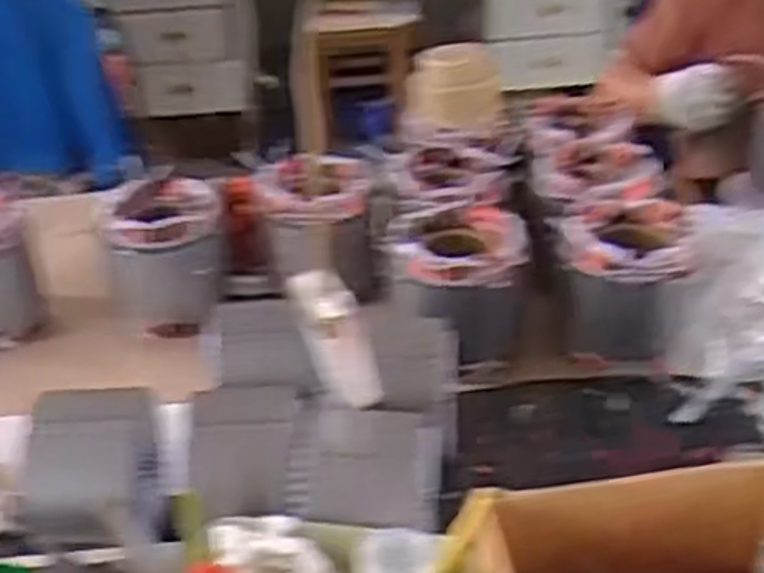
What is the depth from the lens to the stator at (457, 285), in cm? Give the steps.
Opposite edges: (467, 203), (467, 366)
Real size parallel to the image plane ~ 19.3 cm
Apparent size = 366 - 203 = 163 px
Focal length ~ 1060 px
Distance = focal length * real size / apparent size = 1060 * 19.3 / 163 = 125.5 cm
